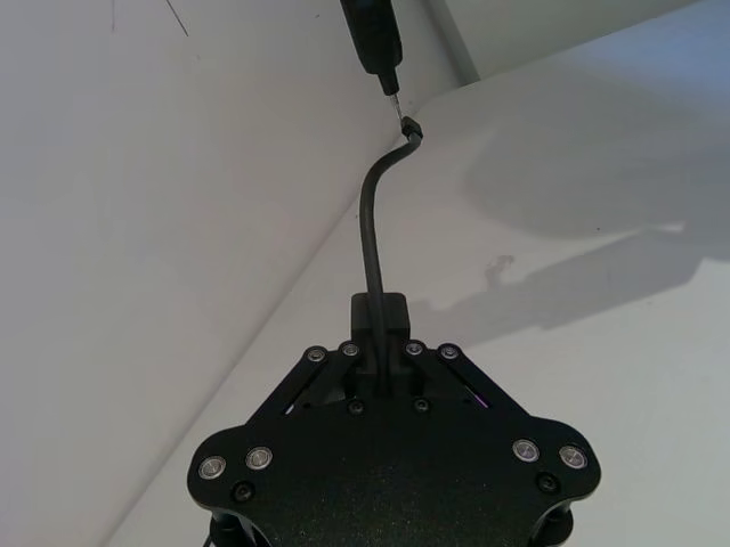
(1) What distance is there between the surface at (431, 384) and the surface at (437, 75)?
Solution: 39.3 inches
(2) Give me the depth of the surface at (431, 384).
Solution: 5.8 inches
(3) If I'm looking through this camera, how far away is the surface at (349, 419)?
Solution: 4.7 inches
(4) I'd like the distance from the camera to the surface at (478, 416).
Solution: 4.7 inches
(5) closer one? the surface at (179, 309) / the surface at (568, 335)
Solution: the surface at (568, 335)
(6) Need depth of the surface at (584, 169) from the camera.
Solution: 20.4 inches
